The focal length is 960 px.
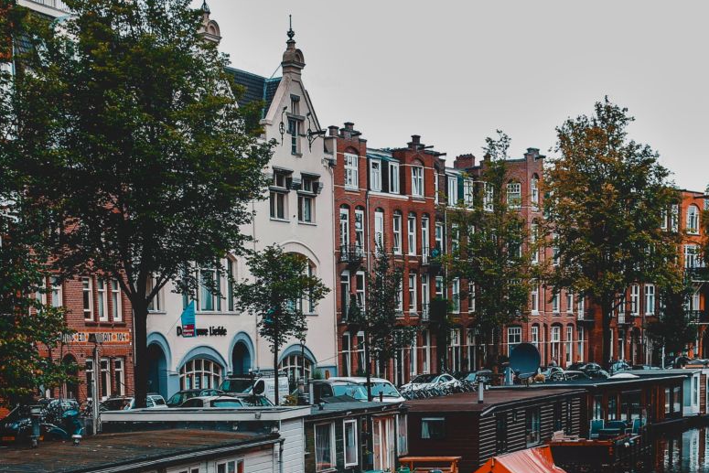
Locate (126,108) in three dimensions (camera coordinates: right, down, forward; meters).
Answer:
(-8.48, -4.78, 35.68)

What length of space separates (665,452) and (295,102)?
100 ft

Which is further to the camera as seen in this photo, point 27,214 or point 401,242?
point 401,242

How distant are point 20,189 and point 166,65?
836 centimetres

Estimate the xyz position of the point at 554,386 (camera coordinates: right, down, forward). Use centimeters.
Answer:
(1078, 811, 5253)

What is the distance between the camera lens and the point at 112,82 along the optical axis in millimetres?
36101

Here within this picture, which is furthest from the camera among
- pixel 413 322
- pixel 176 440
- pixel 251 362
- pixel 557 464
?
pixel 413 322

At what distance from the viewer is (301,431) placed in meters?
30.9

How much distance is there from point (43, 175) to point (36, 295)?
11343 millimetres

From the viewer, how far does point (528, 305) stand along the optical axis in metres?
76.4

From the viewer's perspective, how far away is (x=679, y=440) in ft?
191

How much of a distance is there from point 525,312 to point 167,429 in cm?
4286

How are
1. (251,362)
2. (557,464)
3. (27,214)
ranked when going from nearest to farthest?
(27,214), (557,464), (251,362)

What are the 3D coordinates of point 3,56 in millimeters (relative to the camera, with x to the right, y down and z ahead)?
(-11012, -5663, 29855)

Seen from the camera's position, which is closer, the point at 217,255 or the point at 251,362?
the point at 217,255

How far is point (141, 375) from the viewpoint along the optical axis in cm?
3732

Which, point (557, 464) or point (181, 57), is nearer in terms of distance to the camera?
point (181, 57)

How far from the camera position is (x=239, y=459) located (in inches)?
1068

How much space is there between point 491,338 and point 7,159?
178 feet

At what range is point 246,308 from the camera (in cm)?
4842

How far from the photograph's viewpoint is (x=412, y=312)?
71.2 metres

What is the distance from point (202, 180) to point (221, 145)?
1630mm

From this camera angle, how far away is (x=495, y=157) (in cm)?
6685
